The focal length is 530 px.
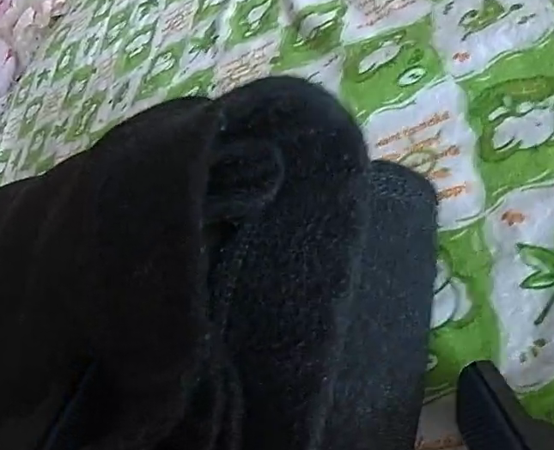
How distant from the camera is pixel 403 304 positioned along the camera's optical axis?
0.382 feet

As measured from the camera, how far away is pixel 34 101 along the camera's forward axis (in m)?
0.461

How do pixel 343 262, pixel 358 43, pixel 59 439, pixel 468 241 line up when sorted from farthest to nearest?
pixel 358 43, pixel 468 241, pixel 343 262, pixel 59 439

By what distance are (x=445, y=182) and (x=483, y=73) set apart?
38 millimetres

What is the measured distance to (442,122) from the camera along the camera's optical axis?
15.7 cm

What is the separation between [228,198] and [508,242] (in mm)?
74

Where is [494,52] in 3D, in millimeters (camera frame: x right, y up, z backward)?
(68, 54, -150)

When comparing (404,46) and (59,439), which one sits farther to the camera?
(404,46)

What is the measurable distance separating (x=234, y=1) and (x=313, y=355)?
256 mm

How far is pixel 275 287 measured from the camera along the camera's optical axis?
0.327 feet

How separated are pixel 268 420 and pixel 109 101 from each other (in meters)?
0.306

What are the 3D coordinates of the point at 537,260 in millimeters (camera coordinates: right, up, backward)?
(64, -9, -118)

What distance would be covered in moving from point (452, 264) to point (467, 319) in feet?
0.055

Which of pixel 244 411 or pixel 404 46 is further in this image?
pixel 404 46

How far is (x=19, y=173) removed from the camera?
0.413 metres

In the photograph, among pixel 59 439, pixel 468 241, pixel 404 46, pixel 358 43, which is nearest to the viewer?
pixel 59 439

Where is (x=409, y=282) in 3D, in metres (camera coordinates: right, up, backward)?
(0.031, -0.013, -0.119)

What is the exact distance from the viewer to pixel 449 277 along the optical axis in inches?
5.24

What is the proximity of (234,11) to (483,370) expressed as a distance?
0.253 metres

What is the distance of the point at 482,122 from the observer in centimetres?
14.6

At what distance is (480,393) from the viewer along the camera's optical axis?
97mm

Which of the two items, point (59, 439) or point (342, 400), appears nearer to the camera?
point (59, 439)

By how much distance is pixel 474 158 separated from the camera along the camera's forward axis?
144 mm
